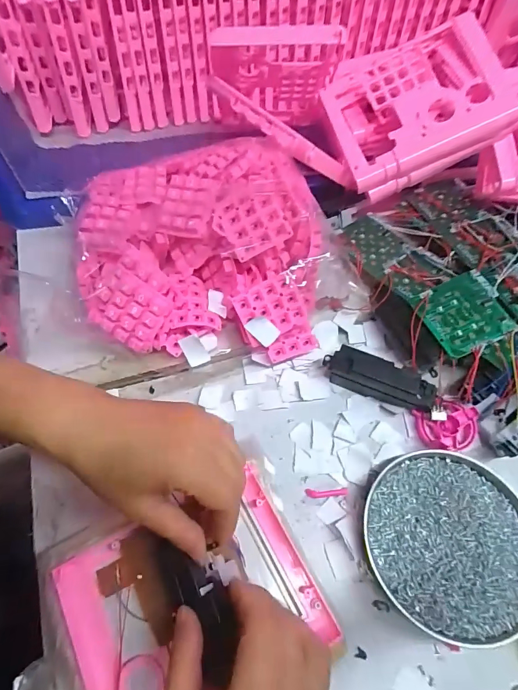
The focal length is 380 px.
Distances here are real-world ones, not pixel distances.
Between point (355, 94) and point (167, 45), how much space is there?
0.232m

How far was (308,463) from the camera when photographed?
1.141ft

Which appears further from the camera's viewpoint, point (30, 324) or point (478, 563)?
point (30, 324)

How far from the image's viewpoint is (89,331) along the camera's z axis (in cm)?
38.3

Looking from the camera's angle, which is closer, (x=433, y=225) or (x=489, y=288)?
(x=489, y=288)

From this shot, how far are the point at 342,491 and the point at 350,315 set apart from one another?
0.179 m

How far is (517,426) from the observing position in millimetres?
342

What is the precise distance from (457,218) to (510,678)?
0.421 m

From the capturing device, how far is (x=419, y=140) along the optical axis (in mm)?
415

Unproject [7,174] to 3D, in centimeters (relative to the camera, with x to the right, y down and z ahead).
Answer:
(-28.5, -19.2, 42.3)

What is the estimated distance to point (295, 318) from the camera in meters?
0.362

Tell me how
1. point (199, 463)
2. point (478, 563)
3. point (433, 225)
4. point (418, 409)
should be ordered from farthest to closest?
point (433, 225), point (418, 409), point (478, 563), point (199, 463)

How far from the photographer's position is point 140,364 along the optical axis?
37.0 cm

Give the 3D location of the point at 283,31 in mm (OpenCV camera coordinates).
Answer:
(21, -300, 387)

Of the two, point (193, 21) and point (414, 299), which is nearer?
point (414, 299)

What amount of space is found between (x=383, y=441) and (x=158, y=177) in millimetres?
330

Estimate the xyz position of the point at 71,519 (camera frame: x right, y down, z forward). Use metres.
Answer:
(-0.162, 0.151, 0.310)

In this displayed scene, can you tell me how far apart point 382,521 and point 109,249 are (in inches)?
13.29

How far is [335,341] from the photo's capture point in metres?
0.407

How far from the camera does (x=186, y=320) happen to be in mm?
348

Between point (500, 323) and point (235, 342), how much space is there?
9.72 inches

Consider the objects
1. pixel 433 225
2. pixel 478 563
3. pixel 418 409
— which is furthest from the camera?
pixel 433 225

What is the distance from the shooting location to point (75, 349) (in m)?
0.378
